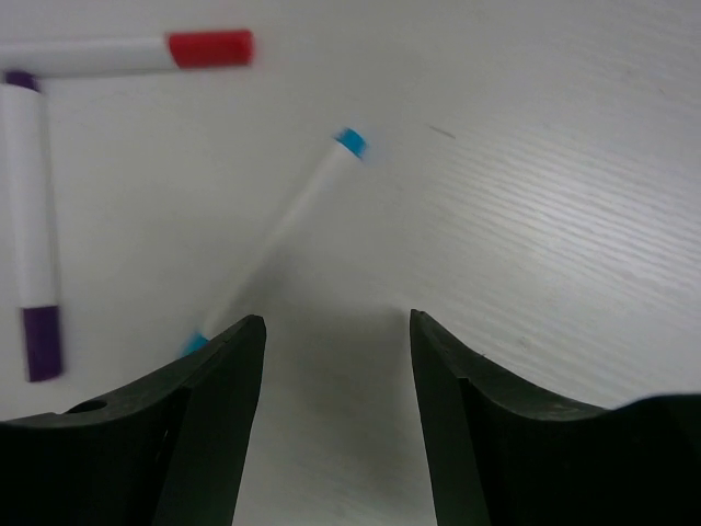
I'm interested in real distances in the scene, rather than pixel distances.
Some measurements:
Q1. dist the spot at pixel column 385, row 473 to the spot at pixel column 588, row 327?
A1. 4 inches

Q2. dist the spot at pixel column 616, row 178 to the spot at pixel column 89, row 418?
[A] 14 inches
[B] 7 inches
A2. [B] 7 inches

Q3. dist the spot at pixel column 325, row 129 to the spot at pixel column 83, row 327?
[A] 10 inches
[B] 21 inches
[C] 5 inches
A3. [C] 5 inches

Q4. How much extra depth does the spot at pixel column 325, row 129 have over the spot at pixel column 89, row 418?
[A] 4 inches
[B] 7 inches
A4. [A] 4 inches

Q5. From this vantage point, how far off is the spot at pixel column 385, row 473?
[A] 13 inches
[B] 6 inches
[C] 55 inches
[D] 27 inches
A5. [B] 6 inches

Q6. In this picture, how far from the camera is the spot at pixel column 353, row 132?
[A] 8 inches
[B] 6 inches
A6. [B] 6 inches

